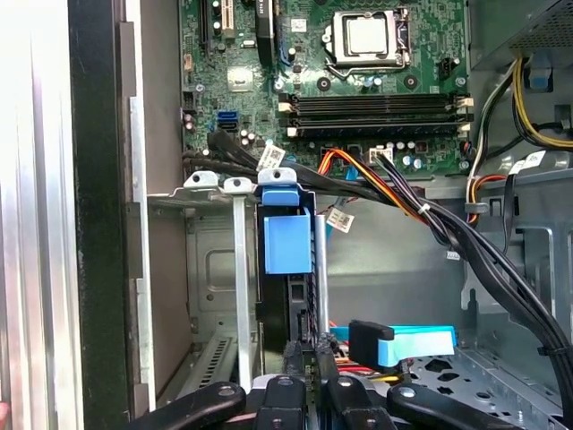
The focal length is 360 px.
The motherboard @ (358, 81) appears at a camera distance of 30.0 centimeters.
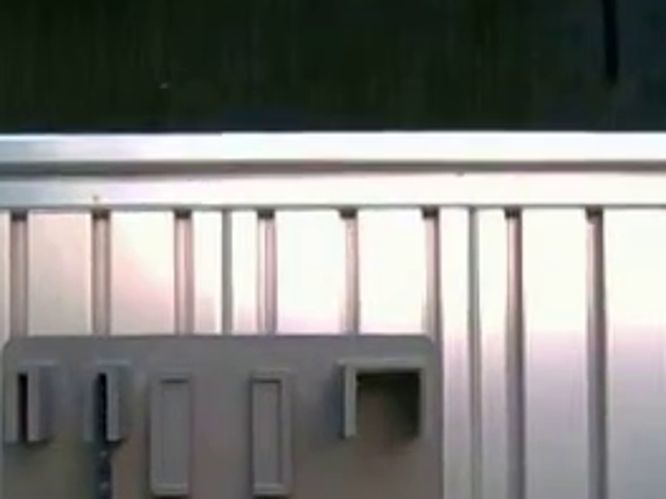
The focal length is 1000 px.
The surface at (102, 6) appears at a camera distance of 136.4 centimeters.
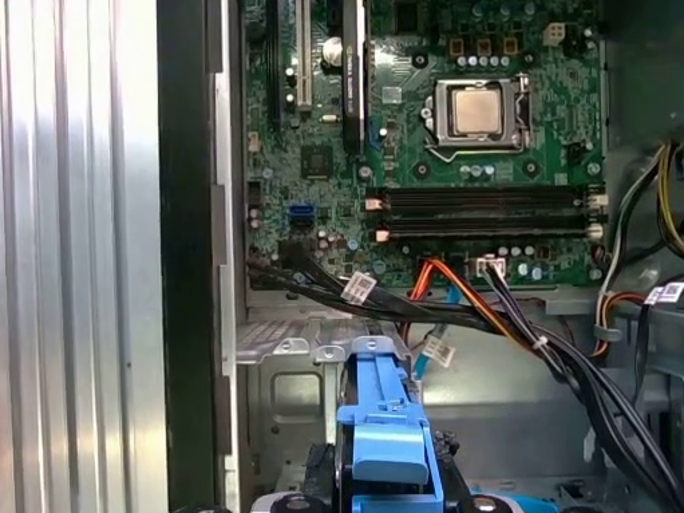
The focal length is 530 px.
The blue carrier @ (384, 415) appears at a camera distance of 14.4 centimeters.
